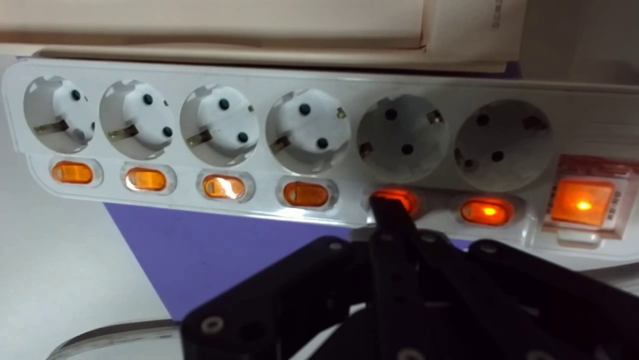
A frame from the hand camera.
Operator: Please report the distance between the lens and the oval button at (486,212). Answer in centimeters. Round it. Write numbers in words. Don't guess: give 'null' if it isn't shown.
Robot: Seventeen centimetres.
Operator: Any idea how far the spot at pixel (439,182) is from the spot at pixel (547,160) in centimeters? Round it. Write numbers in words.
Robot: Five centimetres.
